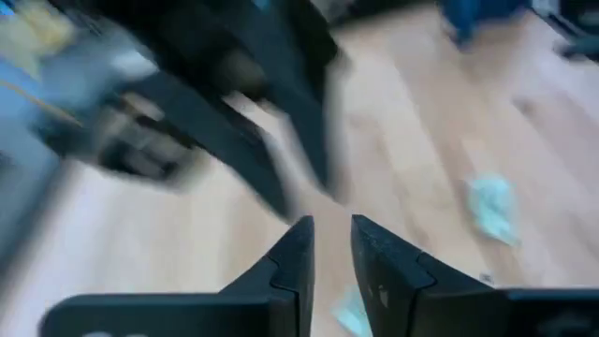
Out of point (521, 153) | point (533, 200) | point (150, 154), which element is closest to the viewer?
point (150, 154)

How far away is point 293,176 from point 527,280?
226 mm

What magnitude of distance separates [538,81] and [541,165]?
0.113 m

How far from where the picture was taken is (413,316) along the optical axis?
6.0 centimetres

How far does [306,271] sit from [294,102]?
69 mm

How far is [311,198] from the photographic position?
0.317 meters

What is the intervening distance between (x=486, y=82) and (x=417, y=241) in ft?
0.694

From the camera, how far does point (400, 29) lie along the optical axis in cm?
45.4

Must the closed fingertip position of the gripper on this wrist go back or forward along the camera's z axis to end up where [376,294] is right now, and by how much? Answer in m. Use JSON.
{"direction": "back", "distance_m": 0.030}

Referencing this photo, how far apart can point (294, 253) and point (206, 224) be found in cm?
28.9

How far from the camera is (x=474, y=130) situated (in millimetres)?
306

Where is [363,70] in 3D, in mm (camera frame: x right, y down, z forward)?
(86, -141, 422)

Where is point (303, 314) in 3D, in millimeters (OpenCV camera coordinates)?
(0, 31, 66)

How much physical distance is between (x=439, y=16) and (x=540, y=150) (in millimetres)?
271

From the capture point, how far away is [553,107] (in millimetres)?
294

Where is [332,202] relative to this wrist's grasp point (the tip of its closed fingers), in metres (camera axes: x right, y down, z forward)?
(0.021, 0.012, 0.196)

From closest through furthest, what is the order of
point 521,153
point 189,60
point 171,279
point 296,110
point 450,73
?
point 296,110, point 189,60, point 521,153, point 171,279, point 450,73

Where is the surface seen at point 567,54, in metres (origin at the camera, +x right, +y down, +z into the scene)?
(0.290, -0.128, 0.327)

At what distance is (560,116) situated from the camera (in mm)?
285

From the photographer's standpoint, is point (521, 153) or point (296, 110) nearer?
point (296, 110)

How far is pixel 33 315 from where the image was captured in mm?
337

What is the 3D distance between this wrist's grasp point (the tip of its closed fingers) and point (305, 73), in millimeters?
66

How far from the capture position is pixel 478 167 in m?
0.280

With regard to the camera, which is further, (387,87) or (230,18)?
(387,87)

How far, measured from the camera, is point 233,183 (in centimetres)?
36.6

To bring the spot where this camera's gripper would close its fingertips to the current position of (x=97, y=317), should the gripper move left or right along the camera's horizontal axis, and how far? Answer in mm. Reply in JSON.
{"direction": "left", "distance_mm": 34}

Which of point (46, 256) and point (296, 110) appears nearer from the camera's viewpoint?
point (296, 110)
